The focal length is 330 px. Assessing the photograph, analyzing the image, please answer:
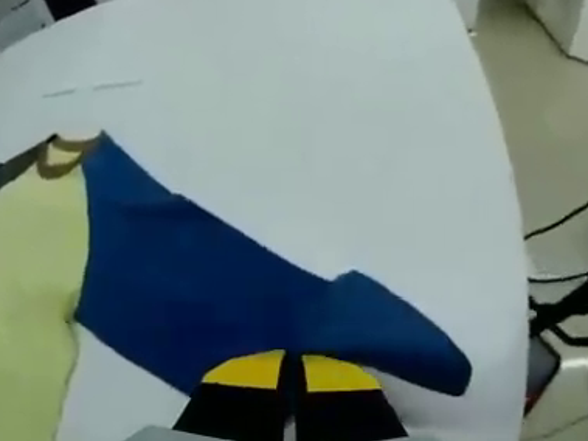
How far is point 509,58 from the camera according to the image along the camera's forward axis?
158.4 centimetres

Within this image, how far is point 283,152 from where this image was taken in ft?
0.897

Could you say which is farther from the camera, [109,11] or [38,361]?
[109,11]

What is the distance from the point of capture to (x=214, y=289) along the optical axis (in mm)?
215

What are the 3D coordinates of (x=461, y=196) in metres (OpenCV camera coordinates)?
(0.127, -0.016, 0.225)

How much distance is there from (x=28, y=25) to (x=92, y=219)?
3.492 metres

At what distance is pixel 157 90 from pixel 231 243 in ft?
0.837

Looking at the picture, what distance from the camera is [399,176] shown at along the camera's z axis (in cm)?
24.4

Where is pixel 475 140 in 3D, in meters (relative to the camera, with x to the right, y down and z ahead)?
(0.159, -0.067, 0.250)

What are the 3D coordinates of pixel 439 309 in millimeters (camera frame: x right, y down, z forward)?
(91, 57, 187)

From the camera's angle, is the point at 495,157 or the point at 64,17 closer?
the point at 495,157

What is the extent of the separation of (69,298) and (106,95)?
1.016 ft

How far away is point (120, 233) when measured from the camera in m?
0.251

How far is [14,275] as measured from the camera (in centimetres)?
24.3

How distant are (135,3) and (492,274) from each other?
3.047ft

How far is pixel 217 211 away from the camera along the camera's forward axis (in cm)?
25.1

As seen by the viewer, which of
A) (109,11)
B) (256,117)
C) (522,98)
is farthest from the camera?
(522,98)

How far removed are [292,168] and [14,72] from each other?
977mm

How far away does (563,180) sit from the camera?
110.5 cm

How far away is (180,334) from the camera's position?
0.200 m

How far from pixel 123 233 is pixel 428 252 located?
0.780ft

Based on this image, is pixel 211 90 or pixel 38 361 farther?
pixel 211 90

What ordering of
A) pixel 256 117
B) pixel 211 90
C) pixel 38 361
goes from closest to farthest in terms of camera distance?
pixel 38 361
pixel 256 117
pixel 211 90
